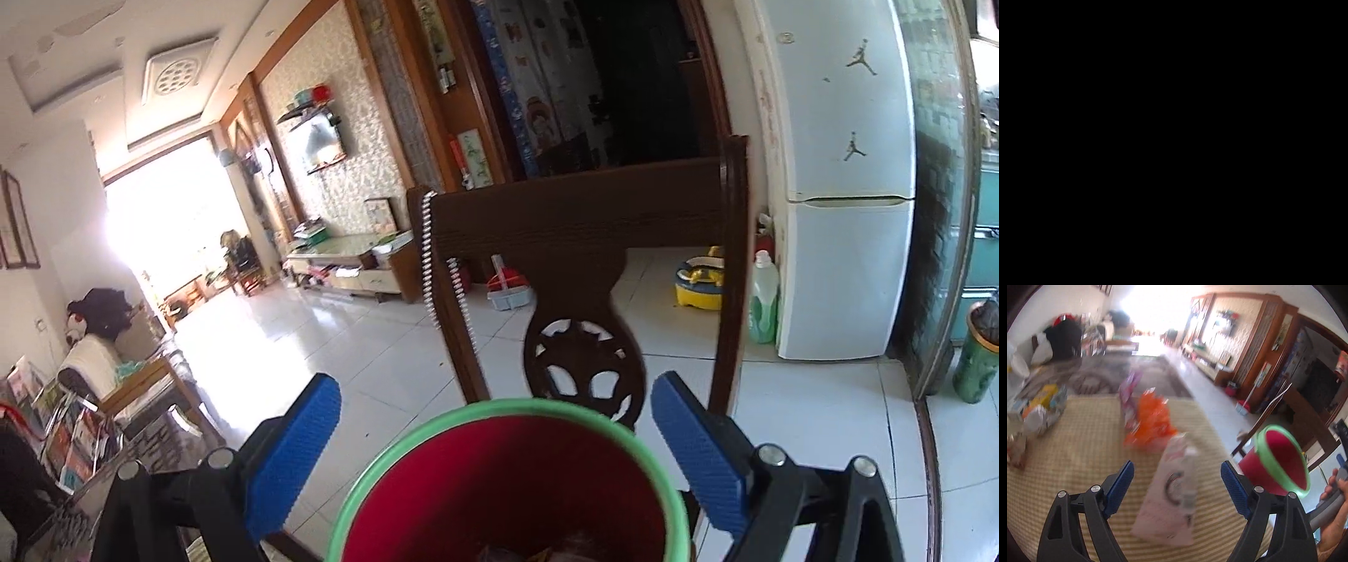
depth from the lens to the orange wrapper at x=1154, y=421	8.3 in.
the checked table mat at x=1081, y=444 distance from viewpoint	7.6 in.
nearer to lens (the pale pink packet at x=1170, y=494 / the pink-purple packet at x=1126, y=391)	The pale pink packet.
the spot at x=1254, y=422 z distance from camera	75.4 in.
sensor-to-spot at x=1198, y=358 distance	109.9 in.
